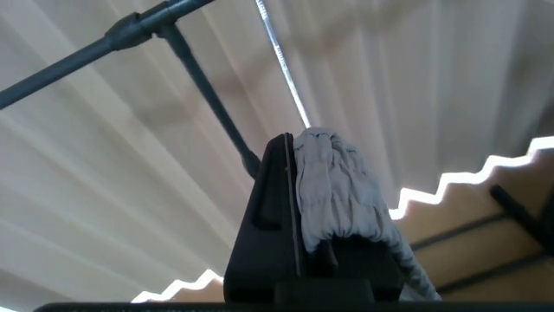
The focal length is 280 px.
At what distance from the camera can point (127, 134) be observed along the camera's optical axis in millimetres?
751

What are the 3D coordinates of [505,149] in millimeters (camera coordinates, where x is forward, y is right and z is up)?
(1069, 882, 11)

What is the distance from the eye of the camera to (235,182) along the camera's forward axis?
3.054ft

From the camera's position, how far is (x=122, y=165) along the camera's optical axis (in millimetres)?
814

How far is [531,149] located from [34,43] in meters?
1.575

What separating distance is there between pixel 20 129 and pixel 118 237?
1.594 feet

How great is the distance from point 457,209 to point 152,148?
111.7 cm

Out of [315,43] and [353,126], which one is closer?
[315,43]

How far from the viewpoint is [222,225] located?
3.516 feet

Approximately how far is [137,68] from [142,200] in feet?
1.479

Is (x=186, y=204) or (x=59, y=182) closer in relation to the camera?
(x=59, y=182)

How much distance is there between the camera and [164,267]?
118.9 centimetres

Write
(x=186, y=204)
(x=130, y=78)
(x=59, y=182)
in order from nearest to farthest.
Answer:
(x=130, y=78) < (x=59, y=182) < (x=186, y=204)

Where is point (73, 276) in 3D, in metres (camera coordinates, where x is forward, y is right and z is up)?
(1.124, -0.789, -0.494)

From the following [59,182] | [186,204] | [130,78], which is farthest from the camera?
[186,204]

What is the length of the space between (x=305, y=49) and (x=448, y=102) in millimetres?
506

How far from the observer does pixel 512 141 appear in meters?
1.043

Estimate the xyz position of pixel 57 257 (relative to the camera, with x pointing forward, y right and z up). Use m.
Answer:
(1.030, -0.779, -0.383)

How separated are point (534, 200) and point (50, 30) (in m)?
1.488

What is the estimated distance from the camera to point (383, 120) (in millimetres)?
856

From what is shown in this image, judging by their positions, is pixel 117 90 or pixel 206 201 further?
pixel 206 201

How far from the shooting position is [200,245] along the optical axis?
113.6cm

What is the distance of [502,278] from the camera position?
905 mm
